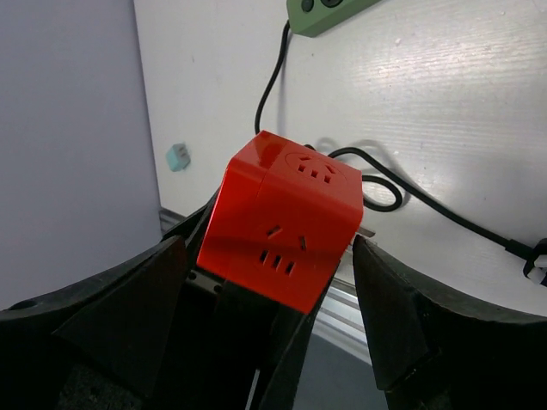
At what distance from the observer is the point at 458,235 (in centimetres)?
31.8

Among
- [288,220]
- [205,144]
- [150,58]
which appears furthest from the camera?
[150,58]

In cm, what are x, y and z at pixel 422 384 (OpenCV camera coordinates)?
(3.4, 4.0, 7.5)

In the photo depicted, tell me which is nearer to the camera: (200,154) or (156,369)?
(156,369)

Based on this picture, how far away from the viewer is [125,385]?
0.10 m

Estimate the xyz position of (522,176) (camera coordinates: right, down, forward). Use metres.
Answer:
(0.204, -0.023, 0.269)

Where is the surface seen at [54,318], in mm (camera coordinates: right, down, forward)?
(-43, 22, 67)

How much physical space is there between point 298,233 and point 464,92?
0.24m

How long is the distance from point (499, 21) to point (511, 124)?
0.08m

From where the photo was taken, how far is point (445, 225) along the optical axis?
326mm

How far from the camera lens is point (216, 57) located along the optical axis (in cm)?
53.9

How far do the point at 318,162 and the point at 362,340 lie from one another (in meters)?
0.35

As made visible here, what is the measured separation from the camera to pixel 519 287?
28.9 centimetres

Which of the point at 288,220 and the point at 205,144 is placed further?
the point at 205,144

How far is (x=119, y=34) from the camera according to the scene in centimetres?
70.8

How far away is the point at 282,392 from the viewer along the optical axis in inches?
7.04

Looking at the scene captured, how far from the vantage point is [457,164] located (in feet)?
1.00

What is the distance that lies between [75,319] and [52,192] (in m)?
0.73

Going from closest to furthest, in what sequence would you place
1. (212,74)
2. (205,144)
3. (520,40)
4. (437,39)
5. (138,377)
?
(138,377), (520,40), (437,39), (212,74), (205,144)

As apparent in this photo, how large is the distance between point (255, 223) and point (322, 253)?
31mm

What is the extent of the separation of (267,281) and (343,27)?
31.6cm

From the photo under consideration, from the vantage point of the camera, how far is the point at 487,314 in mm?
66

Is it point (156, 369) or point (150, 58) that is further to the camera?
point (150, 58)
